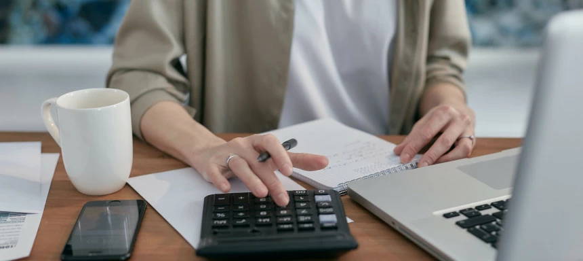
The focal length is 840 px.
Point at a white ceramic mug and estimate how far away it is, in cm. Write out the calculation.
Pixel: (93, 137)
Edges: (80, 90), (108, 193)
Size in the image = sqrt((108 - 80)^2 + (193 - 90)^2) = 107 px
Physical size: about 11.7 cm
Depth = focal length * physical size / size in the image = 840 * 11.7 / 107 = 91.9 cm
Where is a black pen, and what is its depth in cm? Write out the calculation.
Pixel: (284, 144)
Edges: (257, 160), (297, 141)
Size in the image = sqrt((297 - 257)^2 + (160 - 141)^2) = 44 px
Physical size: about 5.1 cm
Depth = focal length * physical size / size in the image = 840 * 5.1 / 44 = 97.4 cm
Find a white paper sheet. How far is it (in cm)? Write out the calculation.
Pixel: (186, 198)
Edges: (144, 198), (304, 188)
Size in the image = sqrt((304 - 144)^2 + (198 - 188)^2) = 160 px
Physical size: about 17.9 cm
Depth = focal length * physical size / size in the image = 840 * 17.9 / 160 = 94.0 cm
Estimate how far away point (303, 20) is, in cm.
133.6
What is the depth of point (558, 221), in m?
0.675
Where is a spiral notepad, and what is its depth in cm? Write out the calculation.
Pixel: (342, 154)
Edges: (270, 132), (414, 168)
Size in the image = sqrt((414 - 270)^2 + (168 - 132)^2) = 148 px
Physical size: about 18.8 cm
Depth = focal length * physical size / size in the image = 840 * 18.8 / 148 = 106.7 cm
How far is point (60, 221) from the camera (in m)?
0.883
